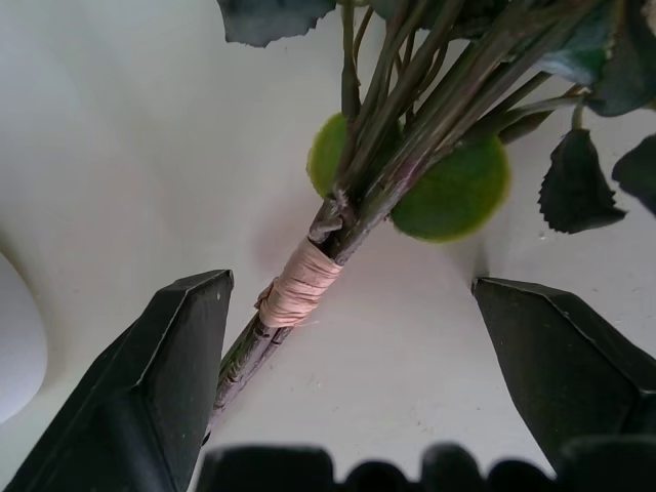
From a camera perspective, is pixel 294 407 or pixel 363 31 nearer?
pixel 363 31

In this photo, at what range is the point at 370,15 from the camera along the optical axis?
0.09 m

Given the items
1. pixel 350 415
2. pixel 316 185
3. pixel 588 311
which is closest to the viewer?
pixel 588 311

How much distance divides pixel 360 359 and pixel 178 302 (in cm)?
5.7

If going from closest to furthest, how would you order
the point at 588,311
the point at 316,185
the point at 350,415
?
1. the point at 588,311
2. the point at 316,185
3. the point at 350,415

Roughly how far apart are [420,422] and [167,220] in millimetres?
94

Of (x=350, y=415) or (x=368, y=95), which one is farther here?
(x=350, y=415)

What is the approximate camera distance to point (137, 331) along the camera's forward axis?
0.218ft

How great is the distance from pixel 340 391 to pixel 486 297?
49 millimetres

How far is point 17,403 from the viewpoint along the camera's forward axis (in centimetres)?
14.3

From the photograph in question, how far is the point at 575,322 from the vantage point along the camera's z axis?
7.0 centimetres

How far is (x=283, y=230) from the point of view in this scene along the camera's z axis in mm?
111

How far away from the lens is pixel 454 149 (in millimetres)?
80

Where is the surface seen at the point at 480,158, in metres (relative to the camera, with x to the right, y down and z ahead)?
(0.031, -0.017, 0.080)

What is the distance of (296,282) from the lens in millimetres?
94

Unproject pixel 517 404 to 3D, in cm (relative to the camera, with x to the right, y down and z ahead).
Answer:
(4.2, 3.4, 8.6)

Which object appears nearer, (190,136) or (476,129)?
(476,129)

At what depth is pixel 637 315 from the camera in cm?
9.7

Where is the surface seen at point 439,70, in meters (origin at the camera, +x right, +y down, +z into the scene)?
(0.021, -0.031, 0.072)

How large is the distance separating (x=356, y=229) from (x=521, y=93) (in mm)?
41

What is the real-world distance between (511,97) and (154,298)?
0.08m

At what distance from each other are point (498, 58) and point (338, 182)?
3.4 centimetres

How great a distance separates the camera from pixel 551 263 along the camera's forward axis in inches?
3.88
